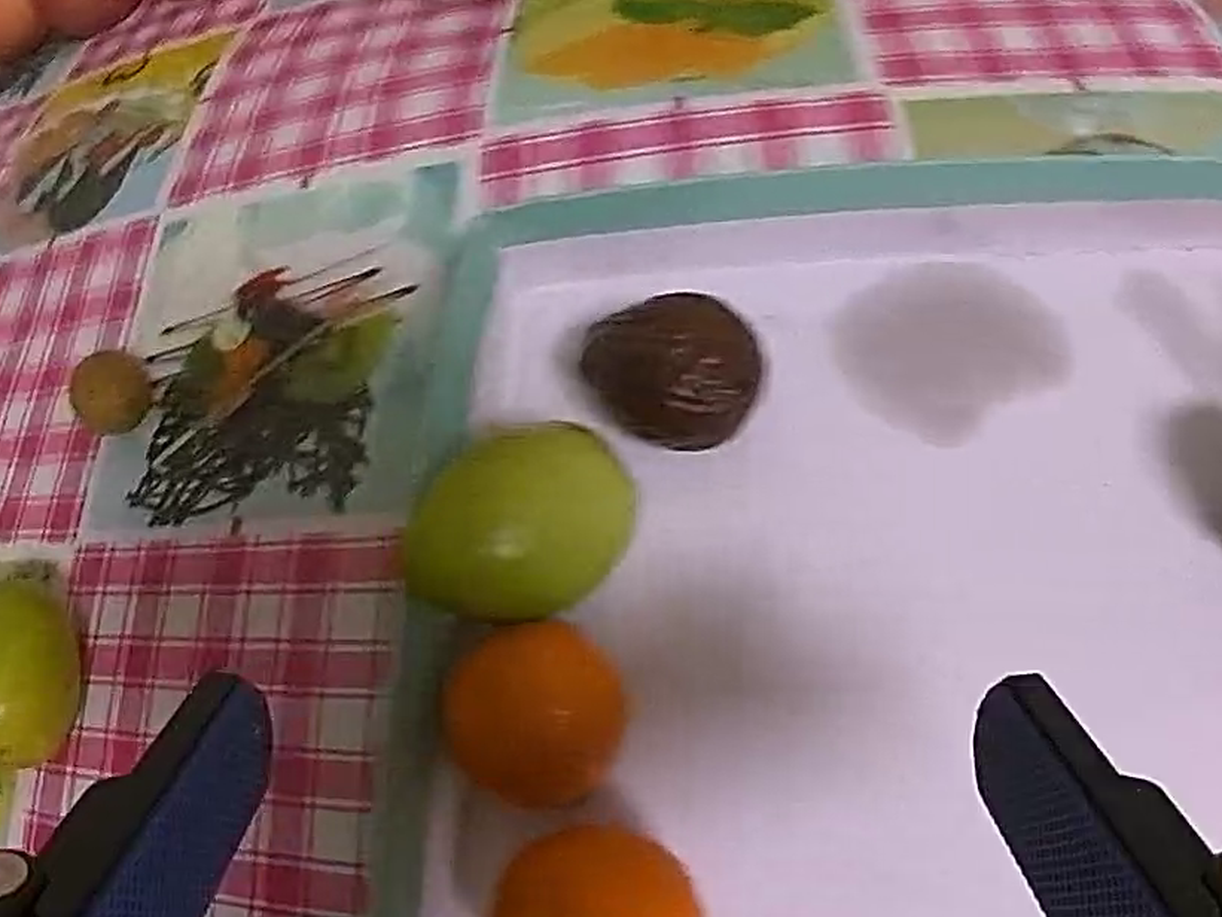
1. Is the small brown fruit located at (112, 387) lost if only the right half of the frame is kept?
yes
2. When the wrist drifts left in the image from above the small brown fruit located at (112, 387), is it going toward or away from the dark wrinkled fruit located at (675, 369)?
away from
